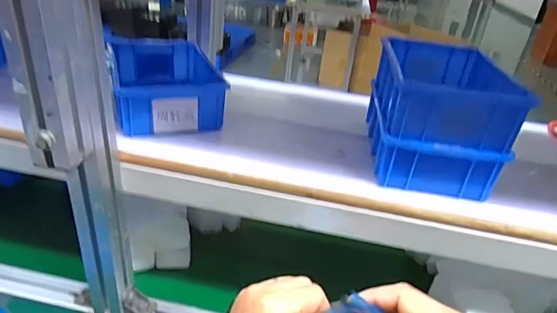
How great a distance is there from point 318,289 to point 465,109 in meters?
0.225

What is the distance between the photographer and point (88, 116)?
396mm

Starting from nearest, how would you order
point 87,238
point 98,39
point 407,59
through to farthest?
point 98,39 → point 87,238 → point 407,59

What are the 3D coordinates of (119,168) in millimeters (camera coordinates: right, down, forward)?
(-183, 14, 472)

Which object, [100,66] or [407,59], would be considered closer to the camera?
[100,66]

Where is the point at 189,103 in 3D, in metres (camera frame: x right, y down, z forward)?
(-0.109, -0.064, 0.501)

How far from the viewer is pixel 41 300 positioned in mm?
550

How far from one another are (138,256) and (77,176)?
0.698 feet

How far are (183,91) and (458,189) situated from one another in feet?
1.091

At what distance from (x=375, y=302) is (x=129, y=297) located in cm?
35.8

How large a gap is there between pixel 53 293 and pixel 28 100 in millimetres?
329

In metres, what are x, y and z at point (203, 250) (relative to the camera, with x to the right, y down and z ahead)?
(-0.118, 0.149, 0.653)

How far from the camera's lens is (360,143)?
1.696 ft

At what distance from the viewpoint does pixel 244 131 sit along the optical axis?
536 millimetres

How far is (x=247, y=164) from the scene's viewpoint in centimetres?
51.1

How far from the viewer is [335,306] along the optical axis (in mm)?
322

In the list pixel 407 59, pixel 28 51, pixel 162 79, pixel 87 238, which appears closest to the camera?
pixel 28 51

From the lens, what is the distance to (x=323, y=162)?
0.512 m

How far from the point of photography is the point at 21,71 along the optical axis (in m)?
0.341

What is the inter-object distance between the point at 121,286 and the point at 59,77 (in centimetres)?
28.7

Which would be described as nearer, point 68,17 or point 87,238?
point 68,17

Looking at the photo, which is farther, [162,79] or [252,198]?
[162,79]

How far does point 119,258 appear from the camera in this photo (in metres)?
0.505
